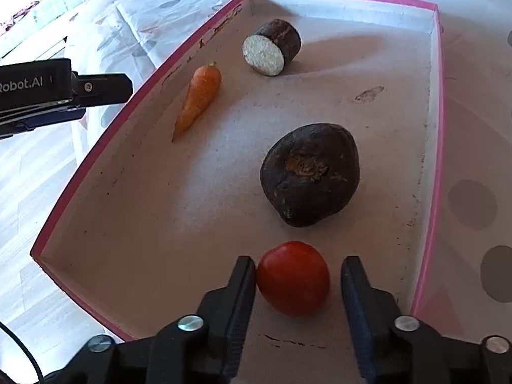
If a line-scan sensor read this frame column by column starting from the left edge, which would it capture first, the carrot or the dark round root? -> the carrot
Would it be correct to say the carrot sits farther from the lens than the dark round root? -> yes
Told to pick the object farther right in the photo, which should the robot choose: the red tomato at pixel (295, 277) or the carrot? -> the red tomato
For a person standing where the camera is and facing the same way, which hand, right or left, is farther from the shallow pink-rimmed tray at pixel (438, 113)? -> left
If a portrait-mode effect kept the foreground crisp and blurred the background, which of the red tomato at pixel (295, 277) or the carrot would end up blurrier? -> the carrot
